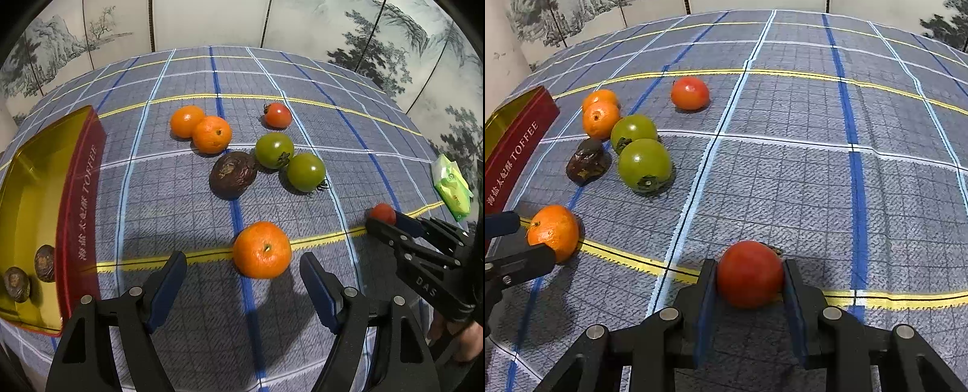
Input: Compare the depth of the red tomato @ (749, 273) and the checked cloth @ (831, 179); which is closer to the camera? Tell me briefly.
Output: The red tomato is nearer.
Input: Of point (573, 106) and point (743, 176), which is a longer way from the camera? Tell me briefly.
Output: Point (573, 106), by depth.
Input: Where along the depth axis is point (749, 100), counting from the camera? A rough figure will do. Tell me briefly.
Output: The camera is 0.22 m from point (749, 100).
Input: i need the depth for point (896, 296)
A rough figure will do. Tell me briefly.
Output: Its depth is about 0.10 m.
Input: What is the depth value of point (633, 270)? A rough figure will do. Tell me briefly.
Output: It's roughly 0.14 m from the lens.
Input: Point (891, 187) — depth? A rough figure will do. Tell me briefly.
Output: The camera is 0.14 m from point (891, 187).
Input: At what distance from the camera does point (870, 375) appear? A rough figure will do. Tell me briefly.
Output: 0.04 m, roughly.
